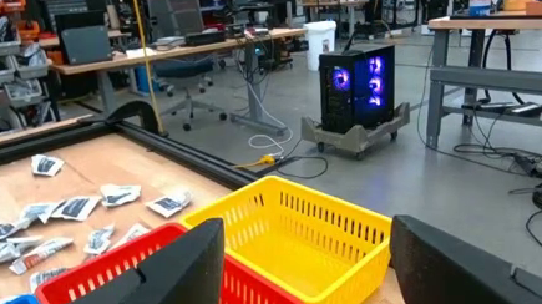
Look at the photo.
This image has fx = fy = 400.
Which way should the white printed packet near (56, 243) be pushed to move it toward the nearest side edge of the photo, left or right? left
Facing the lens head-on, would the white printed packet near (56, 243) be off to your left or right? right
